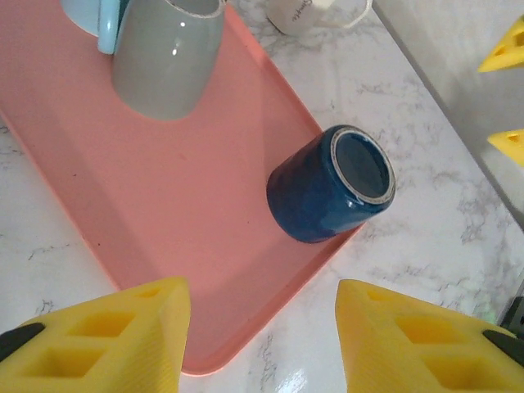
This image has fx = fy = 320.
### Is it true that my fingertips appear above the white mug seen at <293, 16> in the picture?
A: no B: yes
A

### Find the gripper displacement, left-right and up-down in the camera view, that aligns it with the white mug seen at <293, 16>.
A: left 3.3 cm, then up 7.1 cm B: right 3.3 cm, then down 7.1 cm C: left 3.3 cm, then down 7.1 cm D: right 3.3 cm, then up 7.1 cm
D

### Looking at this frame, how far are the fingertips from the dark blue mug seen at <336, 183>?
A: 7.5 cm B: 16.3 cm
B

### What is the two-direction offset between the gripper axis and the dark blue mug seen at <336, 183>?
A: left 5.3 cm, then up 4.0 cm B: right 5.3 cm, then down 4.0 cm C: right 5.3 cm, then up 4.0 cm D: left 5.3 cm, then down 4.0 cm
B

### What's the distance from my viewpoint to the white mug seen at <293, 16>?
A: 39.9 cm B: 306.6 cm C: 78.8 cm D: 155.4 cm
A

